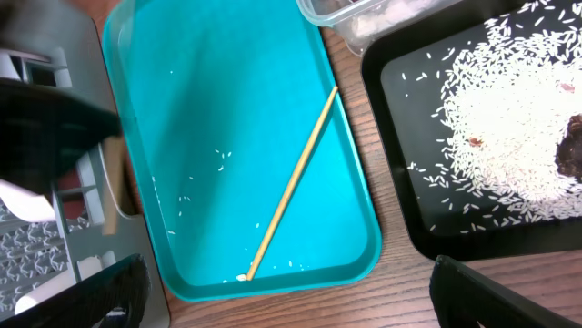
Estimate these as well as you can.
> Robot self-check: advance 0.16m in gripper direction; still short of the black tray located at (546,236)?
No.
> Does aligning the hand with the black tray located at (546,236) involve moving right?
Yes.
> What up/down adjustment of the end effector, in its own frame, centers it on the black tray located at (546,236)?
0.073m down.
